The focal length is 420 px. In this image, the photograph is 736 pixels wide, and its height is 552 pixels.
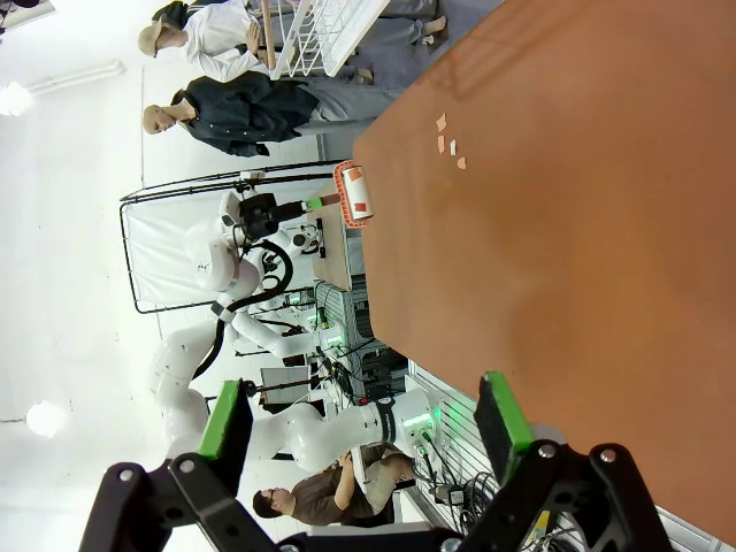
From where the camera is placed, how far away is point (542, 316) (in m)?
0.505

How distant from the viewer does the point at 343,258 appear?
7.035 feet

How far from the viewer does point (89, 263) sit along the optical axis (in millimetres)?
3553

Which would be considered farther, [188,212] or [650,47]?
[188,212]

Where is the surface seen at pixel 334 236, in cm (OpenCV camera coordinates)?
(-19.2, -26.4, 228.1)

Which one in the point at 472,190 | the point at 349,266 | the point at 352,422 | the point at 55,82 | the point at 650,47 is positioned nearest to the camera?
the point at 650,47

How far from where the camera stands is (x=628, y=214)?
348 millimetres

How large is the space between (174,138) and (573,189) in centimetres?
422.7

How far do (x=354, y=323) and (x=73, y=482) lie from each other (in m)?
3.996

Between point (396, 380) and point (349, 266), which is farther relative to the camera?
point (396, 380)

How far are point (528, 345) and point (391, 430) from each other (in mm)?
678

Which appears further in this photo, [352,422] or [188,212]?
[188,212]

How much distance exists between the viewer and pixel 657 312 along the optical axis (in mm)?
328

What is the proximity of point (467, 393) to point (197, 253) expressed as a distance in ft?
2.127

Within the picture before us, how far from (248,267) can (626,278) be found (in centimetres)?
80.5

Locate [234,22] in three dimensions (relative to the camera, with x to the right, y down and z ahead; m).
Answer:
(-0.762, -1.479, 1.942)

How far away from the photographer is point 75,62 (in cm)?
317.3

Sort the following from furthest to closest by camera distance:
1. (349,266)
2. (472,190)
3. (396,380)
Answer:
1. (396,380)
2. (349,266)
3. (472,190)

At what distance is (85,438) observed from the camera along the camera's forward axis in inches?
138.73

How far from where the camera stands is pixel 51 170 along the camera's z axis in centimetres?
336.1

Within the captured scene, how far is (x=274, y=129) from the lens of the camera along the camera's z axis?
213.0cm

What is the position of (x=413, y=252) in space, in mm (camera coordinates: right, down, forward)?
(97, -69, 899)

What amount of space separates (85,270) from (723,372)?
4576 millimetres
